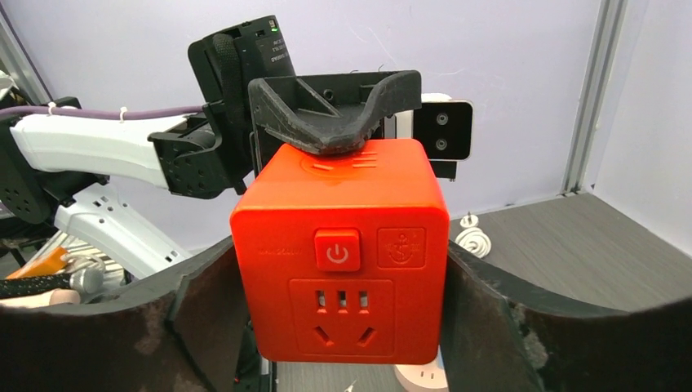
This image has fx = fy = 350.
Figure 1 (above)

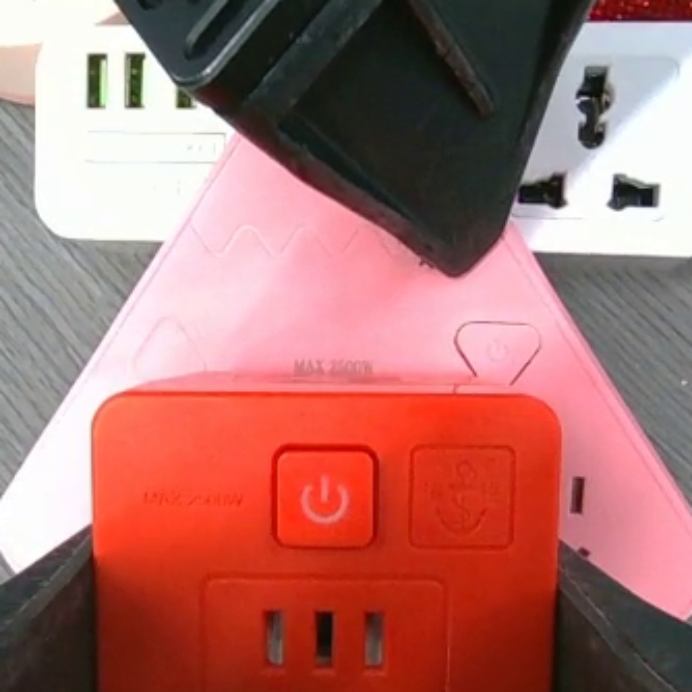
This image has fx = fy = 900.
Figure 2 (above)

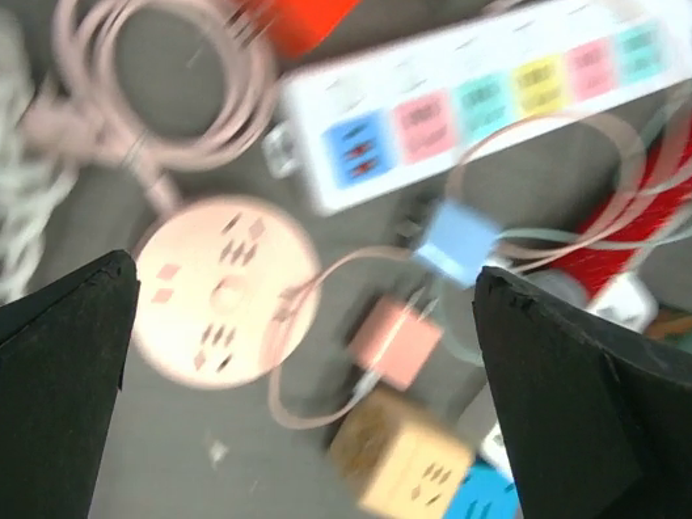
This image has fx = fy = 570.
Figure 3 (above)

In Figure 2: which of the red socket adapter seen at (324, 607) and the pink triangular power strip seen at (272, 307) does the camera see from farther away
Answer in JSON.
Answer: {"answer": "pink triangular power strip"}
